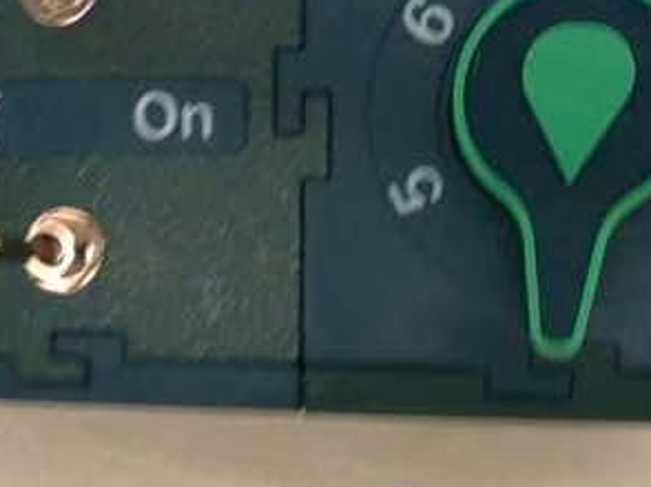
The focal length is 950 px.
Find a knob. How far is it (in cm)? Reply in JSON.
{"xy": [574, 129], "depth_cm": 15.6}
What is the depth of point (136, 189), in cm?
18.8
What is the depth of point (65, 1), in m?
0.183
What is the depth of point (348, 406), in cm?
18.8
